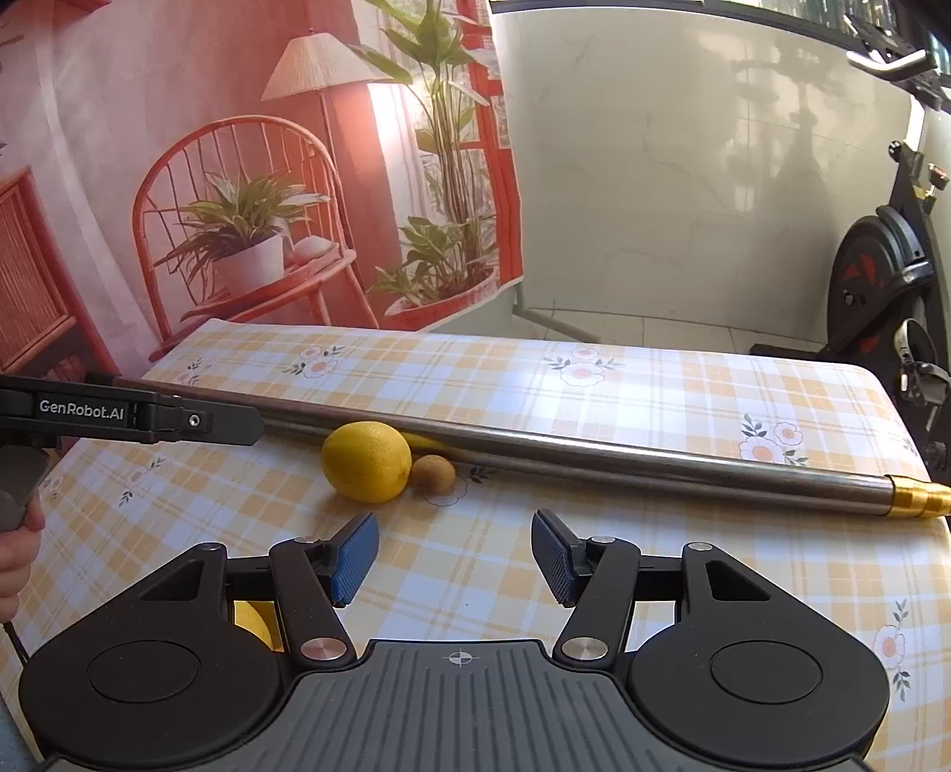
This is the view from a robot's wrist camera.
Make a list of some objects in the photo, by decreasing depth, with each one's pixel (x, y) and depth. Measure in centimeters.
- small brown ball: [433, 474]; 28.9 cm
- yellow lemon: [365, 462]; 27.4 cm
- metal pole: [681, 473]; 25.0 cm

